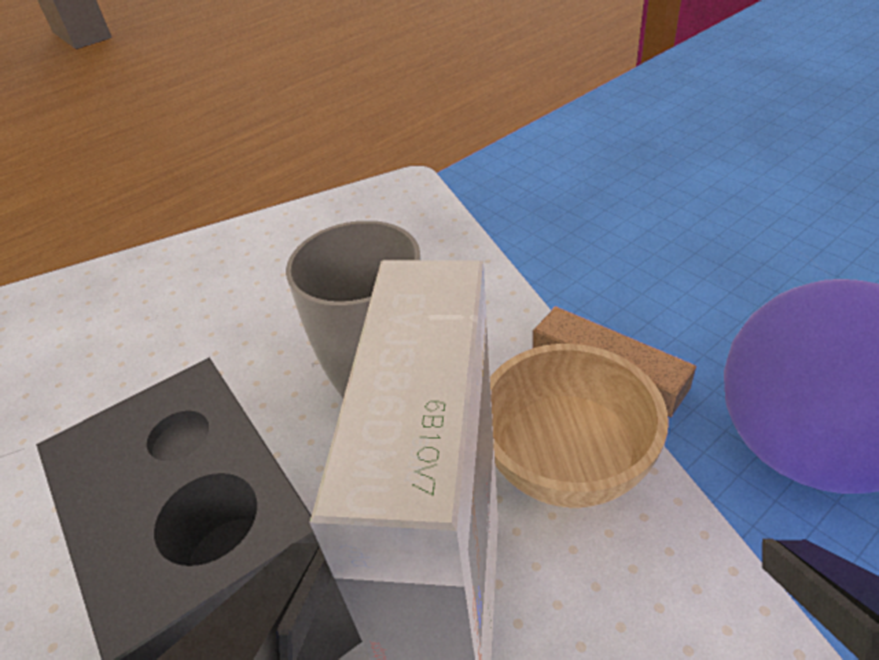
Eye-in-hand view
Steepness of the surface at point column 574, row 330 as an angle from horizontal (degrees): 0°
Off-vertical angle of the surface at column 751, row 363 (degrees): 26°
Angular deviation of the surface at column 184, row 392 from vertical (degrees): 90°
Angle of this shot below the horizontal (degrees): 44°
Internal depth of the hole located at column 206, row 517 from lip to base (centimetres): 2.2 cm
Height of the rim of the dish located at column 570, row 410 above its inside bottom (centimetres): 1.9 cm
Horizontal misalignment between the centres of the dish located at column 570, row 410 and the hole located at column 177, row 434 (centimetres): 11.6 cm
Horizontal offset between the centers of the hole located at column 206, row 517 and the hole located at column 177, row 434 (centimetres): 2.9 cm
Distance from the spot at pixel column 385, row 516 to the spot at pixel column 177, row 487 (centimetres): 8.7 cm
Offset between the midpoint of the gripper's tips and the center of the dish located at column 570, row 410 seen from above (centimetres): 8.4 cm
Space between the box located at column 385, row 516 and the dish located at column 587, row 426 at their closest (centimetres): 0.6 cm
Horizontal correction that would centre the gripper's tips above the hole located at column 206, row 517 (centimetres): 8.1 cm
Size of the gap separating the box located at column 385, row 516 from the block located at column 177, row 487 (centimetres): 1.5 cm
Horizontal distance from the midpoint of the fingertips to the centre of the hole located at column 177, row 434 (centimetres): 10.4 cm
